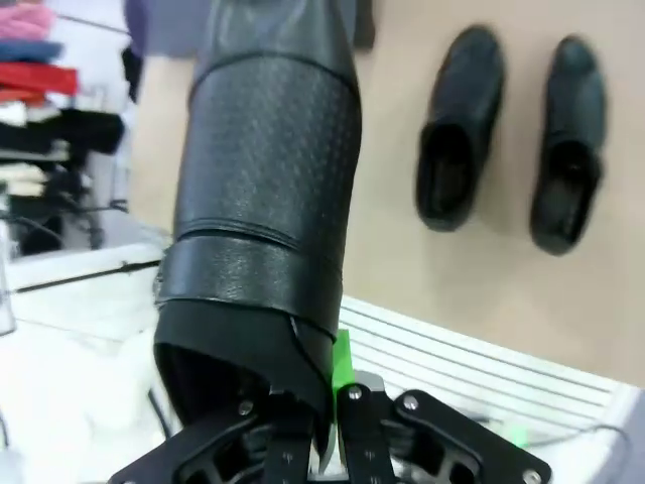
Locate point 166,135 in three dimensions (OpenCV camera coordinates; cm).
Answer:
(-32.0, -23.5, 68.3)

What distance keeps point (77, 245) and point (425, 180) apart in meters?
3.325

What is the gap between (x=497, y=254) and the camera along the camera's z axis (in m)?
0.430

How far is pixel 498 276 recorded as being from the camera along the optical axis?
1.420 ft

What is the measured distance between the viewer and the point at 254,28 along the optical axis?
0.411 ft

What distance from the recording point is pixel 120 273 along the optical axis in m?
1.006

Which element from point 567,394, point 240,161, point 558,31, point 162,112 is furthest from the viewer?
point 162,112

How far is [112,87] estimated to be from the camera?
2502 mm

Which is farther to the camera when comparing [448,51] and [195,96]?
[448,51]

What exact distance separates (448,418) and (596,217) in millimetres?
415

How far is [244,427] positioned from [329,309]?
0.045m

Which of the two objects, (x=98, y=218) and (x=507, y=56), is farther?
(x=98, y=218)

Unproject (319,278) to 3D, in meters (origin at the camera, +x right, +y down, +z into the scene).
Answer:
(-0.001, 0.009, 0.114)

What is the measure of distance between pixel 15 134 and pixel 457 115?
1.656 m

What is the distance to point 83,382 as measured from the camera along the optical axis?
22.83 inches

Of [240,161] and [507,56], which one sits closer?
[240,161]

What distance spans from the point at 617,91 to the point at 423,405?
474mm

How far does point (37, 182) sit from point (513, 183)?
1.774m

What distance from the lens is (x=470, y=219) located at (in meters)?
0.441

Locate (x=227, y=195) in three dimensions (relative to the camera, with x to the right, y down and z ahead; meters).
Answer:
(-0.030, -0.017, 0.112)

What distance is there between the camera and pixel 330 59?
12.7cm

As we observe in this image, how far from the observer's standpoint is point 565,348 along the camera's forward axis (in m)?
0.396

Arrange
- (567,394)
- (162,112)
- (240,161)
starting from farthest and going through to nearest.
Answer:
(162,112), (567,394), (240,161)
